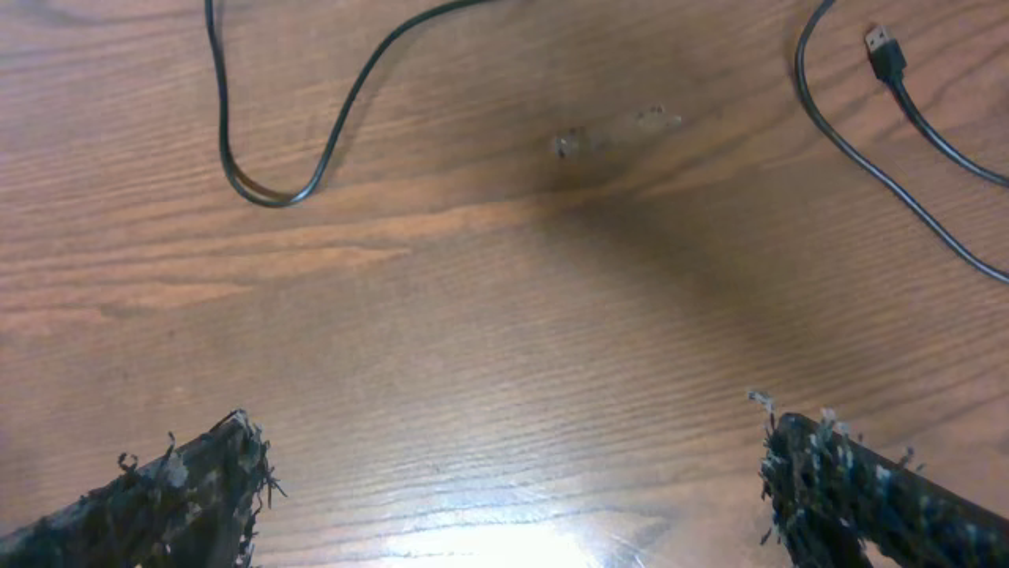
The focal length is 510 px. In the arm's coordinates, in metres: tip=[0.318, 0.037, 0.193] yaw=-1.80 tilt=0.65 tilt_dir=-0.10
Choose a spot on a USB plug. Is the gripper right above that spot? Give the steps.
USB plug: pixel (883, 51)
Where the gripper would land: (535, 419)
Error right in the image ≈ 0.208 m
Error up in the image ≈ 0.214 m
Image right, in the arm's axes = (cos(yaw), sin(yaw)) = (cos(-1.80), sin(-1.80)) = (-0.227, -0.974)
Image up, in the arm's axes = (-sin(yaw), cos(yaw)) = (0.974, -0.227)
Move = error right · image right + error up · image up = 0.208 · (-0.227, -0.974) + 0.214 · (0.974, -0.227) = (0.161, -0.251) m
New position = tip + move = (0.318, 0.037) + (0.161, -0.251) = (0.479, -0.214) m
Length of the move = √(0.161² + (-0.251)²) = 0.298 m
Lined up (within 0.02 m)? 0.298 ≥ 0.02, so no
